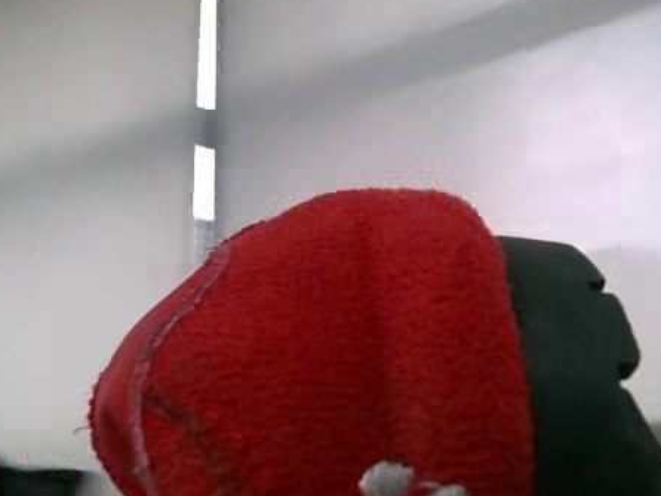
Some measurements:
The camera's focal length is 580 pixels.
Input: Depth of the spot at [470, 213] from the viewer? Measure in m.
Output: Its depth is about 0.078 meters.
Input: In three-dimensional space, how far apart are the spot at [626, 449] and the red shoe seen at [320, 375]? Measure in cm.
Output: Roughly 4.4 centimeters.
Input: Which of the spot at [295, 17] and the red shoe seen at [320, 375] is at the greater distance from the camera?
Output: The spot at [295, 17], I'd say.
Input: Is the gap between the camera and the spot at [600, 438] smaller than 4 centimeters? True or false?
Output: false
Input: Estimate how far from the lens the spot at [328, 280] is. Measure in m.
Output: 0.068 meters, roughly.
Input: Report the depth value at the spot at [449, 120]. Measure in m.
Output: That's 0.938 meters.
